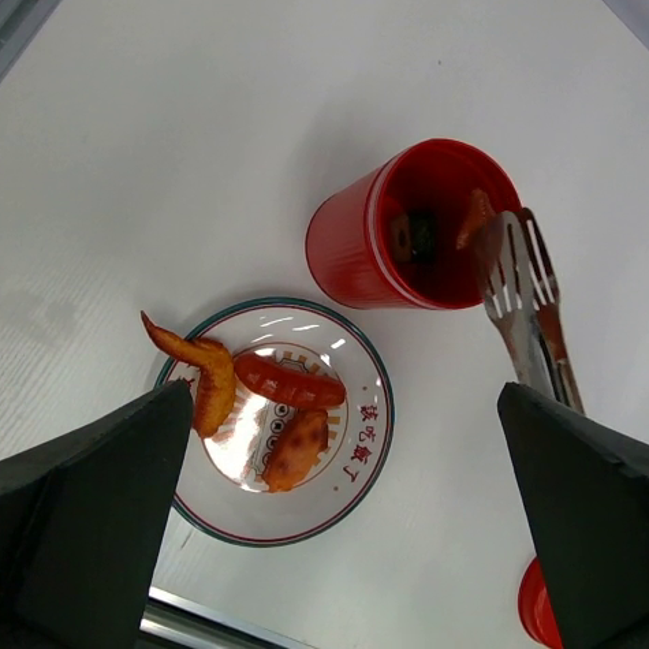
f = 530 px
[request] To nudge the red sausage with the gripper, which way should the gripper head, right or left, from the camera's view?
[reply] left
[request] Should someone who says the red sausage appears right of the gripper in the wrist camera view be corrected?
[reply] yes
